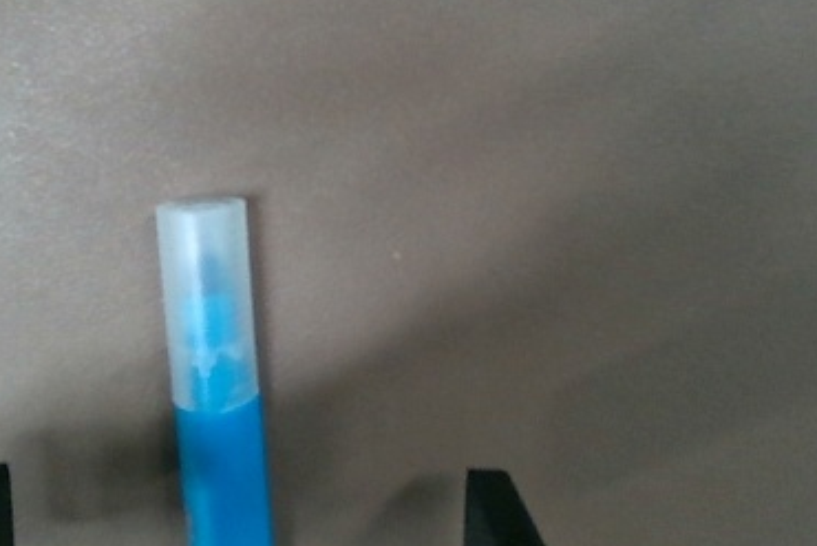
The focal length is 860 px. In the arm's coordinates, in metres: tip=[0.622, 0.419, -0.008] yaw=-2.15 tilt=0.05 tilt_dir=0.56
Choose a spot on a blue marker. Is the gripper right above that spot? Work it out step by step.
Blue marker: at (221, 502)
Spot straight below the gripper: (247, 496)
Error right in the image ≈ -0.003 m
Error up in the image ≈ 0.005 m
Image right, in the arm's axes = (cos(yaw), sin(yaw)) = (cos(-2.15), sin(-2.15)) = (-0.547, -0.837)
Image up, in the arm's axes = (-sin(yaw), cos(yaw)) = (0.837, -0.547)
Move = error right * image right + error up * image up = -0.003 * (-0.547, -0.837) + 0.005 * (0.837, -0.547) = (0.006, 0.000) m
New position = tip + move = (0.622, 0.419) + (0.006, 0.000) = (0.628, 0.419) m
Length of the move = sqrt(0.006^2 + 0.000^2) = 0.006 m
Lined up (within 0.02 m)? 0.006 < 0.02, so yes
